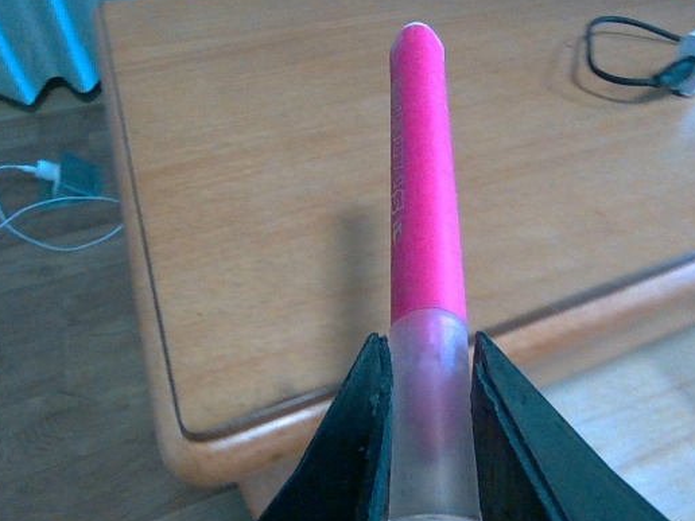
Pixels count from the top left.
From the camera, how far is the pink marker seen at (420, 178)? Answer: About 5.1 inches from the camera.
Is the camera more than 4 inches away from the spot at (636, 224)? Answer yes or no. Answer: yes
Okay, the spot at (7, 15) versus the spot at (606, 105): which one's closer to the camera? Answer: The nearer one is the spot at (606, 105).
